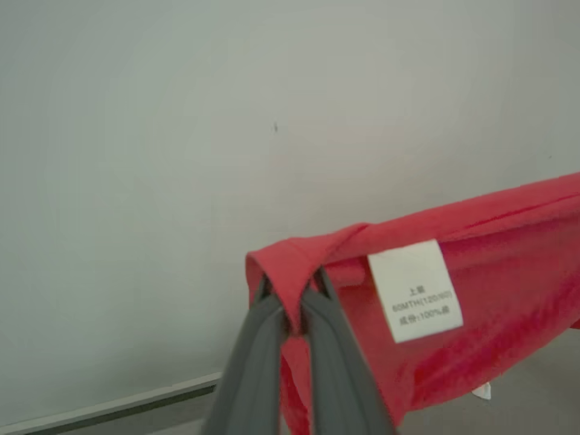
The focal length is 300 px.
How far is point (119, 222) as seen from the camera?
348 millimetres

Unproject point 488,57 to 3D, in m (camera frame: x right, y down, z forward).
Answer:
(0.269, -0.217, 0.392)

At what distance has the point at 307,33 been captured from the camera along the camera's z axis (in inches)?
13.87

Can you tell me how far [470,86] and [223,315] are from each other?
0.47 m

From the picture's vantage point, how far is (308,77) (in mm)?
316

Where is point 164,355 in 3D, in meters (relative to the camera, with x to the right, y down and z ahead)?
(-0.206, 0.227, 0.489)

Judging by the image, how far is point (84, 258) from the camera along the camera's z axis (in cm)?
36.4

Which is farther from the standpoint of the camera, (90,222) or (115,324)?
(115,324)

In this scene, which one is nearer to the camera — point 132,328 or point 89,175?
point 89,175

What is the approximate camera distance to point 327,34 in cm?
35.6

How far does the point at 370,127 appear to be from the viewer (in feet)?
1.14

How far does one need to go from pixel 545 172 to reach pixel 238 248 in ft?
1.54

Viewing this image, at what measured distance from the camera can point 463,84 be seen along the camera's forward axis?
0.36 metres

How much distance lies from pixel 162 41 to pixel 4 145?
0.19 metres

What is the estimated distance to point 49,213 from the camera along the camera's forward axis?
326 millimetres

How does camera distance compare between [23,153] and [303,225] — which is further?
[303,225]

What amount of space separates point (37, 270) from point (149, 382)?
284 millimetres
